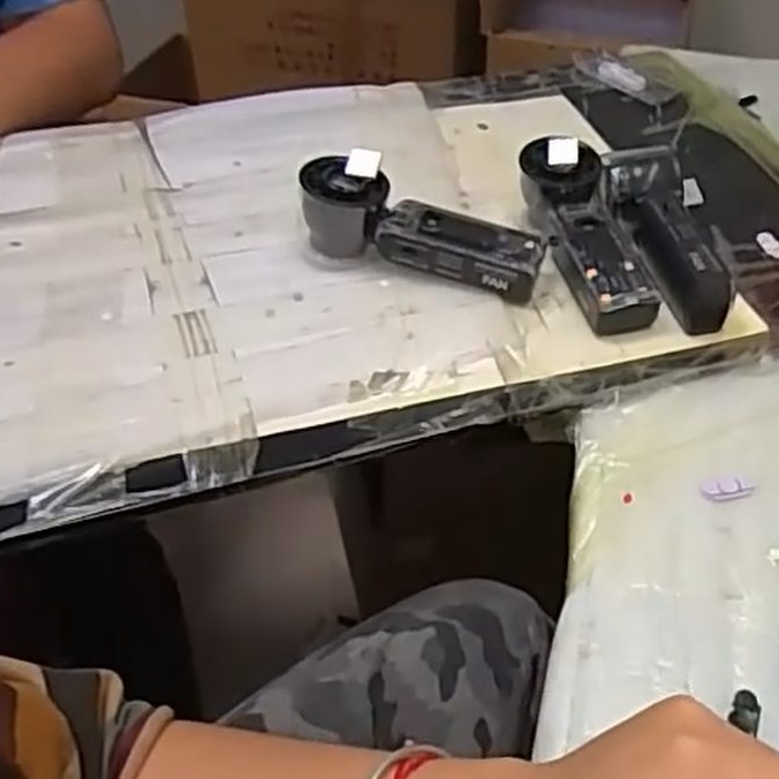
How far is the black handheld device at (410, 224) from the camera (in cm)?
59.4
